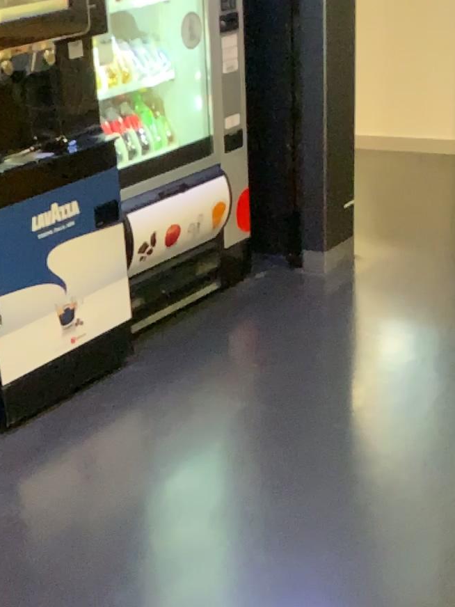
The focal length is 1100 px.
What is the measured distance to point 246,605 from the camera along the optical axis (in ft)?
7.89

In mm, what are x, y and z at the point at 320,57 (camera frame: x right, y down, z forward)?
(340, -914, 4291)

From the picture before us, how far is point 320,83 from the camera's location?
14.2 feet

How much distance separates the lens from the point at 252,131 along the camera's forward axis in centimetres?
436

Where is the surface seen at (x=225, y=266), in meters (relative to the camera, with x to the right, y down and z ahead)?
(-0.01, -0.14, 4.36)

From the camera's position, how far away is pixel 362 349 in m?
3.74

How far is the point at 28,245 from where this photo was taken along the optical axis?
10.8 ft

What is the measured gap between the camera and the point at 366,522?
2.72m

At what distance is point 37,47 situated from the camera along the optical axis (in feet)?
10.2

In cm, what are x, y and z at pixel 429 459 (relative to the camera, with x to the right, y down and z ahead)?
(54, 42, 301)

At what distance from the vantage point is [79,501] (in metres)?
2.86

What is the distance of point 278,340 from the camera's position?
3.87 m
